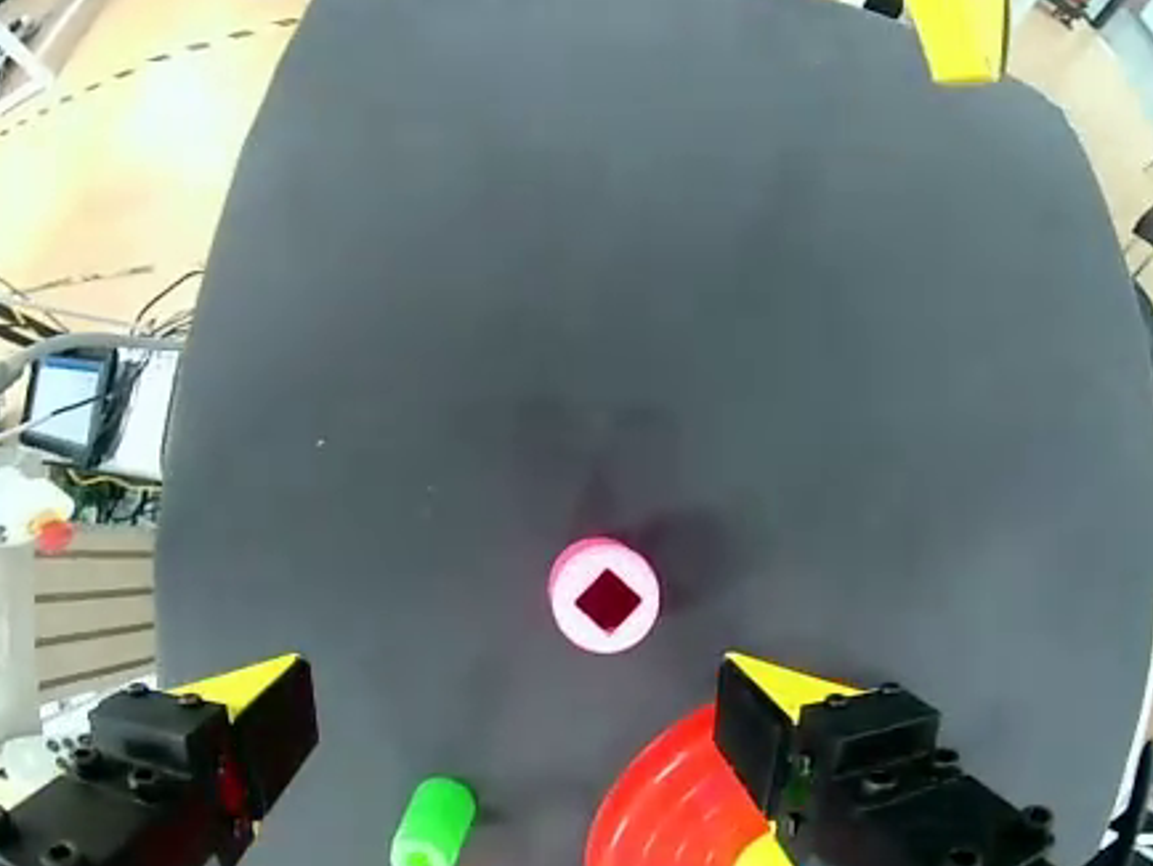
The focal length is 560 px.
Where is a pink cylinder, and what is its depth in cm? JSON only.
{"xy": [604, 591], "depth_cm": 18.0}
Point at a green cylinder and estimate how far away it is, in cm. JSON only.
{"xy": [439, 816], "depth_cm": 18.8}
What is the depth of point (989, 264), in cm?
23.8
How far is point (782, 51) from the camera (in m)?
0.263
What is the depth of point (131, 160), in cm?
117.3
